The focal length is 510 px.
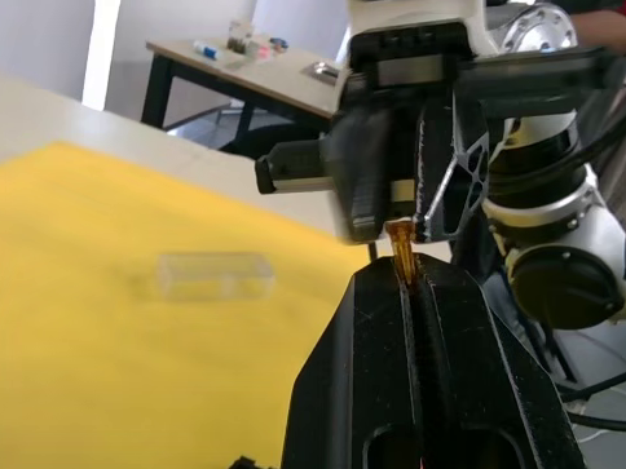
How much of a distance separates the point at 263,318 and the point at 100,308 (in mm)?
120

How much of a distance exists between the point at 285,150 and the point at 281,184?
0.038 ft

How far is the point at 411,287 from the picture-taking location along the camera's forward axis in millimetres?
80

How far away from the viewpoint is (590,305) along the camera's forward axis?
0.303 meters

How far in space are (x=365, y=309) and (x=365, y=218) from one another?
0.037 metres

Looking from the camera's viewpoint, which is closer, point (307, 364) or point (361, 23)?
point (307, 364)

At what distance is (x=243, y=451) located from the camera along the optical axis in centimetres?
29.6

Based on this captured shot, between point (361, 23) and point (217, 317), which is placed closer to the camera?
point (361, 23)

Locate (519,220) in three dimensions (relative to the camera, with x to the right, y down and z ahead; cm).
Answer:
(12.3, -0.9, 29.5)

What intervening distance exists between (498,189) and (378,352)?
247mm

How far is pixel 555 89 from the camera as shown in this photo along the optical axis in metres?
0.138

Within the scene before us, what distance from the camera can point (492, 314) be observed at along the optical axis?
70 mm

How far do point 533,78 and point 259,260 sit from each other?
361mm

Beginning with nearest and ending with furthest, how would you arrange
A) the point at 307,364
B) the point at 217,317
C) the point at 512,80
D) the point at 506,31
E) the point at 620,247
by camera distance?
the point at 307,364 → the point at 512,80 → the point at 506,31 → the point at 620,247 → the point at 217,317

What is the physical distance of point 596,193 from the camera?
297 millimetres

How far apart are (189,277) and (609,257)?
0.309m

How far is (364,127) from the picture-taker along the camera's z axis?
0.123 meters

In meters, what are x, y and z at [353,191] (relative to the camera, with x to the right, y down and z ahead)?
(0.009, -0.009, 0.110)

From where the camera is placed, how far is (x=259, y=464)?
292 mm

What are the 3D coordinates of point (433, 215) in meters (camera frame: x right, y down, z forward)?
(0.024, -0.004, 0.100)

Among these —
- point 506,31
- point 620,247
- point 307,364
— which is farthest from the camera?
point 620,247

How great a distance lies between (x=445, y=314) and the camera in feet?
0.232

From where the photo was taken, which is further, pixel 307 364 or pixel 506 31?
pixel 506 31
